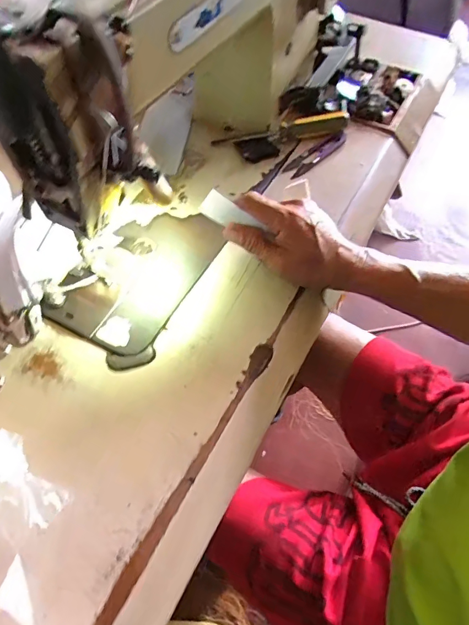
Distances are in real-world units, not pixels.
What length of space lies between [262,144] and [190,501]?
413mm

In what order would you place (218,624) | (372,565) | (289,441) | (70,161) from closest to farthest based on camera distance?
1. (70,161)
2. (372,565)
3. (218,624)
4. (289,441)

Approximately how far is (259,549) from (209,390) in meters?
0.221

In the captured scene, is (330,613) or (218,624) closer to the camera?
(330,613)

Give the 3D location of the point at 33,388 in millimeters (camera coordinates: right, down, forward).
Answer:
(-171, 65, 356)

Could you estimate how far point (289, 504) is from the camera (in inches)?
19.24

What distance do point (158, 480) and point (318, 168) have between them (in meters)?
0.390

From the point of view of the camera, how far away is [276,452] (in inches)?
42.63

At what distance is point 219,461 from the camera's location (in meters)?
0.335

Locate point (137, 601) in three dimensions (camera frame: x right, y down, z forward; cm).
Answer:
(-6.7, 20.0, 28.5)

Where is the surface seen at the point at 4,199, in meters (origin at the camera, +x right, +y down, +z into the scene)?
(-0.231, -0.113, 0.425)

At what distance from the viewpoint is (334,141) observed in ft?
1.752

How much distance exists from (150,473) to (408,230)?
144.3 cm

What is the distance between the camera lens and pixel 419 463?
0.479 metres

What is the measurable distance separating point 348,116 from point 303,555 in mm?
522

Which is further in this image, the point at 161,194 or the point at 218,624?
the point at 218,624

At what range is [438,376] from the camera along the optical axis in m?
0.521

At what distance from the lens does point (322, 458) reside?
3.555ft

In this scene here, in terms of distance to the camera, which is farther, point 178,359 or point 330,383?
point 330,383

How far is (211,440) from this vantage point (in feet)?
1.110

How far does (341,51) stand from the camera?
0.581 meters

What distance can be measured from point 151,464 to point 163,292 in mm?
164

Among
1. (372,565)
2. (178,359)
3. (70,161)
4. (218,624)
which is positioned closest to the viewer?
(70,161)
